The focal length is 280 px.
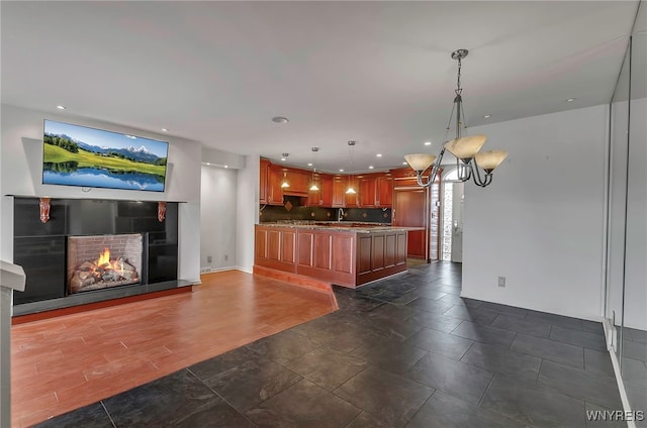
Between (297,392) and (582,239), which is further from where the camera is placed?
(582,239)

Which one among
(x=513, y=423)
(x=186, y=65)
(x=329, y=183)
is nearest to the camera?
(x=513, y=423)

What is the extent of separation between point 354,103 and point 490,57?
4.37 feet

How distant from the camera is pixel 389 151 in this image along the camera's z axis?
561 centimetres

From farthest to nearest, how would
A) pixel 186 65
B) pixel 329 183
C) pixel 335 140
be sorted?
pixel 329 183 > pixel 335 140 > pixel 186 65

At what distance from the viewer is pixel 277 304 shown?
13.4 ft

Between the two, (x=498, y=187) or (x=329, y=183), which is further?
(x=329, y=183)

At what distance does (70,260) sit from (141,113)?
232 cm

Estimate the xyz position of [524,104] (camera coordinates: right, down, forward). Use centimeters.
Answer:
(220, -120, 311)

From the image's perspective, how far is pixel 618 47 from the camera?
207 cm

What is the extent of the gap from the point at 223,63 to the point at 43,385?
2839mm

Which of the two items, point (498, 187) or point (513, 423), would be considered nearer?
point (513, 423)

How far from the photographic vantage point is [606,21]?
180 cm

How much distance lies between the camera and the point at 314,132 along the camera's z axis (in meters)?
4.30

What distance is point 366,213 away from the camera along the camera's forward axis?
8.65m

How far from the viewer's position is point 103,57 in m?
2.25

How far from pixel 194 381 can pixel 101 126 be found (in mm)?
3728

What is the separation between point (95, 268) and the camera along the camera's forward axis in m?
4.26

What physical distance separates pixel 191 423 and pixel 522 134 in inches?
174

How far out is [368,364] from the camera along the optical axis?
2.29 metres

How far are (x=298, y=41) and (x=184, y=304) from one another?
146 inches

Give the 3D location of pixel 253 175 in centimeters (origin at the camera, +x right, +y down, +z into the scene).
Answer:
(-150, -83, 608)

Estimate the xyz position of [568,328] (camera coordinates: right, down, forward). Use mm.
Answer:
(2591, 1212, 3002)
